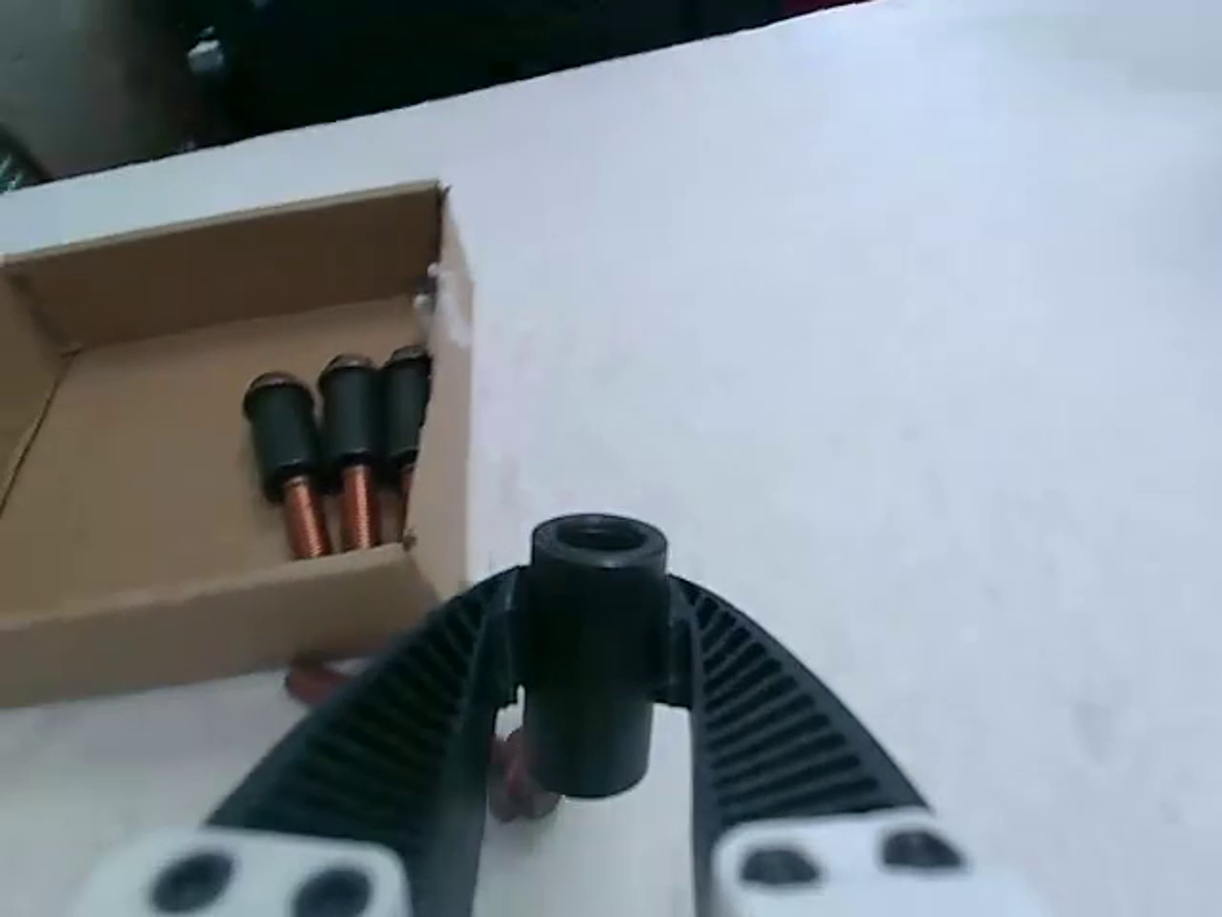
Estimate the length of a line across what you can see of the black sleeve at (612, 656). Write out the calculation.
Physical size ≈ 2.1 cm
Opposite edges: (524, 656), (671, 656)
Size in the image = 671 − 524 = 147 px
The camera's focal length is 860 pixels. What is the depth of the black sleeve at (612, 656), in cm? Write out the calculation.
Distance from the camera = focal length × physical size / size in the image = 860 × 2.1 / 147 = 12.3 cm
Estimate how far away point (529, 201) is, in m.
0.319
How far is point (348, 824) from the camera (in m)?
0.081
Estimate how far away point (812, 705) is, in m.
0.098
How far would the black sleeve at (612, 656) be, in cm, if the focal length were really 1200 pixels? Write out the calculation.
Distance from the camera = focal length × physical size / size in the image = 1200 × 2.1 / 147 = 17.1 cm
